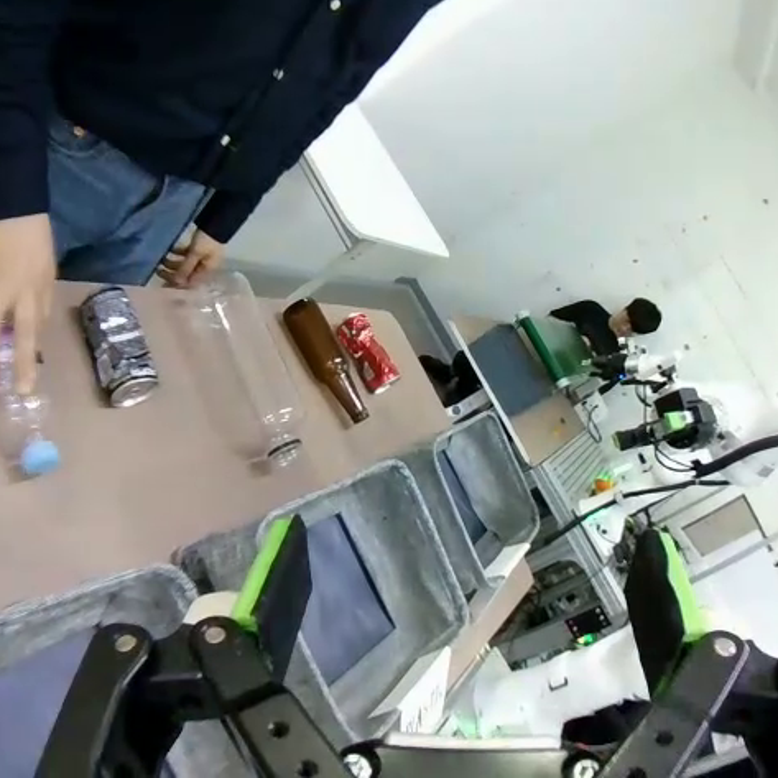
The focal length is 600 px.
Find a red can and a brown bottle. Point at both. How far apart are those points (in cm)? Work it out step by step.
Red can: pixel (379, 374), depth ≈ 94.6 cm
Brown bottle: pixel (310, 329), depth ≈ 82.7 cm
Gap across the image ≈ 10.6 cm
Depth gap = 94.6 - 82.7 = 11.9 cm
Distance = sqrt(gap across the image^2 + depth gap^2) = sqrt(10.6^2 + 11.9^2) = 15.9 cm
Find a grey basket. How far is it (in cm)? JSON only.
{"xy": [379, 505], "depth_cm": 70.7}
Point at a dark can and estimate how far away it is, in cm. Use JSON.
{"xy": [115, 341], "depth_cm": 51.3}
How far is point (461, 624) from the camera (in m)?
0.668
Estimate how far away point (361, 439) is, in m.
0.859
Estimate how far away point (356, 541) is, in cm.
70.4
